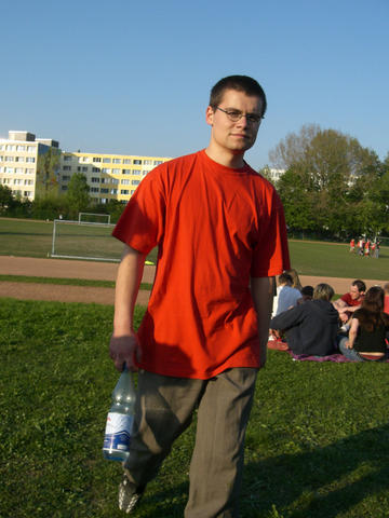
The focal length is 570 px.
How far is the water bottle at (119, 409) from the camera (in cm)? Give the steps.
Edges: (128, 370), (113, 460)
Actual size ≈ 28.7 cm
Size in the image = sqrt((128 - 113)^2 + (460 - 370)^2) = 91 px
Distance from the camera = focal length * actual size / size in the image = 570 * 28.7 / 91 = 179.8 cm
